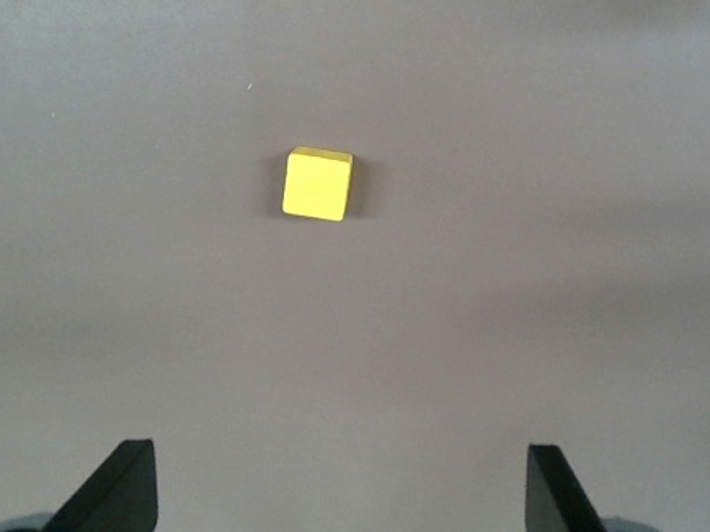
Question: Planning a pinch grasp: is the block at (317, 172) narrower than the 30 mm finger gap? Answer yes or no.
Answer: no

Question: Checking: how far is the block at (317, 172) from my camera right now, in mm?
Answer: 504 mm

